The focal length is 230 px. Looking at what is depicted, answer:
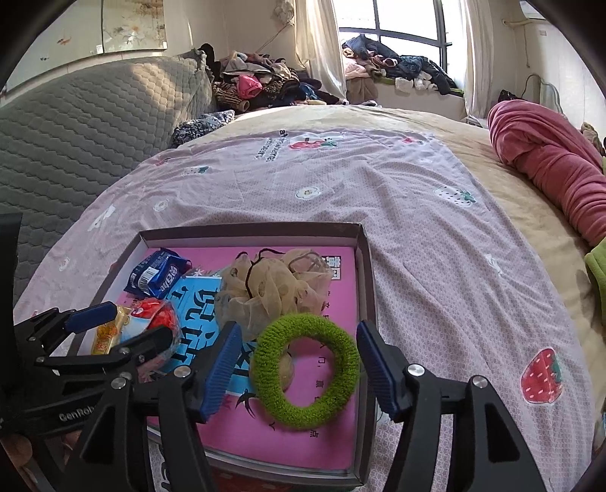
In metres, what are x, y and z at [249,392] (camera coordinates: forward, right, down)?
(0.154, -0.039, 0.096)

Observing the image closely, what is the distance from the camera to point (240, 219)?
292 millimetres

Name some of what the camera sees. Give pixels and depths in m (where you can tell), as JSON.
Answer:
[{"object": "beige mesh scrunchie", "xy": [273, 284]}, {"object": "shallow box", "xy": [250, 229], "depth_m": 0.255}, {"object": "green fuzzy ring", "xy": [305, 369]}, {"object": "rolled red blanket", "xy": [549, 159]}, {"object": "blue snack packet", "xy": [157, 276], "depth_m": 0.215}, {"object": "grey quilted headboard", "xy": [76, 144]}]

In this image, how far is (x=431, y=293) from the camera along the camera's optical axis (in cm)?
19.3

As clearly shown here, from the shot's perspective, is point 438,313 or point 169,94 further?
point 169,94

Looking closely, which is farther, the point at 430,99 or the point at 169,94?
the point at 430,99

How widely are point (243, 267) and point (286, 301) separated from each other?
0.152 ft

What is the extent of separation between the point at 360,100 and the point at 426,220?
7.564ft

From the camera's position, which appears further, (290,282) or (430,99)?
(430,99)

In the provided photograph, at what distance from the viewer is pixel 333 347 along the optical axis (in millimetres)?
153

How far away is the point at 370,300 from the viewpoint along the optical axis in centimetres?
17.3

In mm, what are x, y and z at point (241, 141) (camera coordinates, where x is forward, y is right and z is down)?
(580, -170, -350)

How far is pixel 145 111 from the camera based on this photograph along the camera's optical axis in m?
0.683

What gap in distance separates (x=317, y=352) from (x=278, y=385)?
0.055m

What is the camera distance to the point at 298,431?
129 mm

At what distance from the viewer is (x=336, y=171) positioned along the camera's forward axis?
36.5 centimetres

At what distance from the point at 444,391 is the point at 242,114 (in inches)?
65.43

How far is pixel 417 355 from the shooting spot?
158mm
